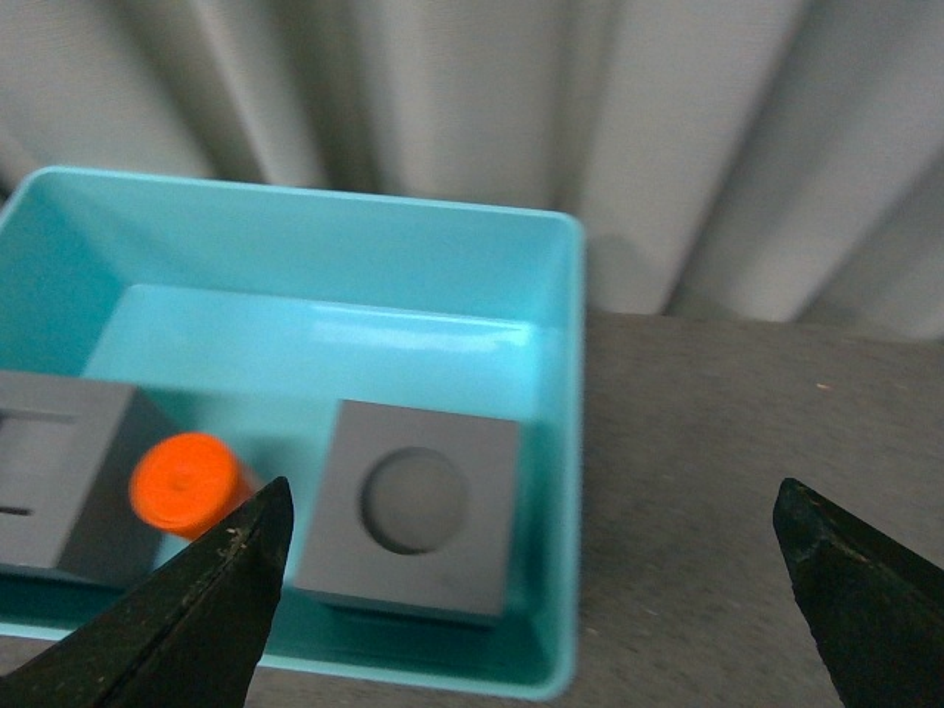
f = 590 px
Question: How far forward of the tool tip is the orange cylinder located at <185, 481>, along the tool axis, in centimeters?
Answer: Approx. 12.7 centimeters.

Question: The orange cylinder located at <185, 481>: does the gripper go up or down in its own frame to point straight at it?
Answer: Shift down.

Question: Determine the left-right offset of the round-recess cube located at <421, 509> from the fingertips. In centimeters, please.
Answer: Best guess: 3.2 centimeters left.

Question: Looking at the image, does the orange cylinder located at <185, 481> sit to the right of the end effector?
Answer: no

